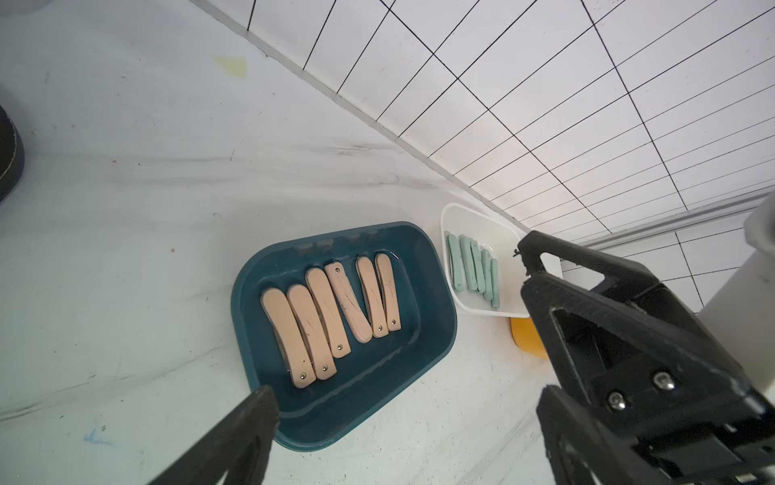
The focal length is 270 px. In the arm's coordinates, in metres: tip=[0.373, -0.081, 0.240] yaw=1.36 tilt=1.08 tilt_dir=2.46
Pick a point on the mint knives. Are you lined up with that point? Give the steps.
Mint knives: at (472, 273)
Where the gripper would land, going straight down: (242, 386)
Gap right in the picture ≈ 0.340 m
Gap up in the picture ≈ 0.171 m
Picture right, in the arm's axes = (cos(yaw), sin(yaw)) = (cos(1.36), sin(1.36)) = (0.209, 0.978)
Picture up, in the arm's axes = (-sin(yaw), cos(yaw)) = (-0.978, 0.209)
Move = gap right · picture right + gap up · picture up = 0.340 · (0.209, 0.978) + 0.171 · (-0.978, 0.209) = (-0.096, 0.368) m
New position = tip + move = (0.373, -0.081) + (-0.096, 0.368) = (0.277, 0.287) m
Distance to move = √((-0.096)² + 0.368²) = 0.380 m
Lined up (within 0.02 m)? 0.380 ≥ 0.02, so no
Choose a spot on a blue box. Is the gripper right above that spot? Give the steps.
Blue box: at (436, 335)
Where the gripper would land, going straight down: (242, 386)
Gap right in the picture ≈ 0.217 m
Gap up in the picture ≈ 0.056 m
Picture right, in the arm's axes = (cos(yaw), sin(yaw)) = (cos(1.36), sin(1.36)) = (0.209, 0.978)
Picture up, in the arm's axes = (-sin(yaw), cos(yaw)) = (-0.978, 0.209)
Move = gap right · picture right + gap up · picture up = 0.217 · (0.209, 0.978) + 0.056 · (-0.978, 0.209) = (-0.009, 0.224) m
New position = tip + move = (0.373, -0.081) + (-0.009, 0.224) = (0.364, 0.143) m
Distance to move = √((-0.009)² + 0.224²) = 0.224 m
Lined up (within 0.02 m)? 0.224 ≥ 0.02, so no
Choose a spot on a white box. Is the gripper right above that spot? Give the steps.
White box: at (461, 218)
Where the gripper would land, going straight down: (242, 386)
Gap right in the picture ≈ 0.288 m
Gap up in the picture ≈ 0.248 m
Picture right, in the arm's axes = (cos(yaw), sin(yaw)) = (cos(1.36), sin(1.36)) = (0.209, 0.978)
Picture up, in the arm's axes = (-sin(yaw), cos(yaw)) = (-0.978, 0.209)
Move = gap right · picture right + gap up · picture up = 0.288 · (0.209, 0.978) + 0.248 · (-0.978, 0.209) = (-0.182, 0.333) m
New position = tip + move = (0.373, -0.081) + (-0.182, 0.333) = (0.191, 0.252) m
Distance to move = √((-0.182)² + 0.333²) = 0.379 m
Lined up (within 0.02 m)? 0.379 ≥ 0.02, so no
